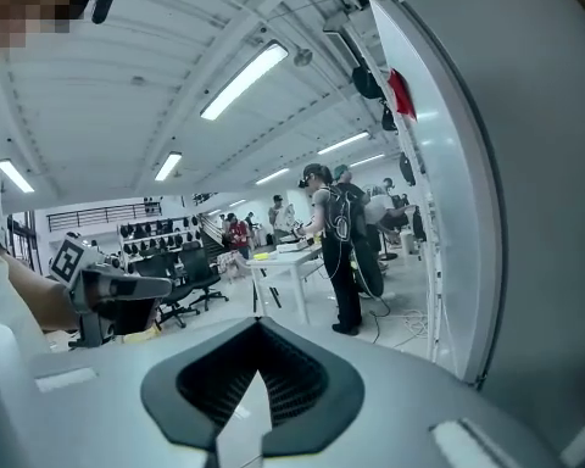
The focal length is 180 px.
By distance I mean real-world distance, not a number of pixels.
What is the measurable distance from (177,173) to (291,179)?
276.7 cm

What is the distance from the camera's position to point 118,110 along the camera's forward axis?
136.6 centimetres

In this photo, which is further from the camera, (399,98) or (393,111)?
(393,111)

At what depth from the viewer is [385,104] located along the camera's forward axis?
4.141ft

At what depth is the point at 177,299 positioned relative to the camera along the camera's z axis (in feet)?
6.985

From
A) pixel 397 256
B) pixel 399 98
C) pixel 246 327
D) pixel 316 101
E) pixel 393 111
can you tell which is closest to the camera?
pixel 246 327

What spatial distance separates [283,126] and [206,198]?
251.8cm

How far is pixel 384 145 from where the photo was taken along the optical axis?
4375 millimetres

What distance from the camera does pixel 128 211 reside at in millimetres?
3443

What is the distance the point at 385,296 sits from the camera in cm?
198.9

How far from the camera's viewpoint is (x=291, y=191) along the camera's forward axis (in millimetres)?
4562

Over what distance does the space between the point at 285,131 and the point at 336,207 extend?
2496 mm

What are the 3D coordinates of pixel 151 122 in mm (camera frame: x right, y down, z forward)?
(-1943, -1602, 1877)

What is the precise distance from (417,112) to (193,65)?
219.0cm

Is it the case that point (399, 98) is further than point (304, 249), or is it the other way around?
point (304, 249)

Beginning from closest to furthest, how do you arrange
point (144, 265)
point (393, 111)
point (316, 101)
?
point (393, 111), point (144, 265), point (316, 101)

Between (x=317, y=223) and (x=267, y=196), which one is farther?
(x=267, y=196)

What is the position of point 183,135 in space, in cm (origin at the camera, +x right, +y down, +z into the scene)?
(-175.7, -163.8, 246.2)

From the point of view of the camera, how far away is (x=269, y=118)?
2.899m

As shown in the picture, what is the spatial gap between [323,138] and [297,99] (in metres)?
1.859

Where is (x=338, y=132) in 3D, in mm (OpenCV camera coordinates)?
(1161, -2427, 4101)

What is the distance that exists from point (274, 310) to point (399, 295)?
4.890 feet

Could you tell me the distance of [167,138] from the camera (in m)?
2.136
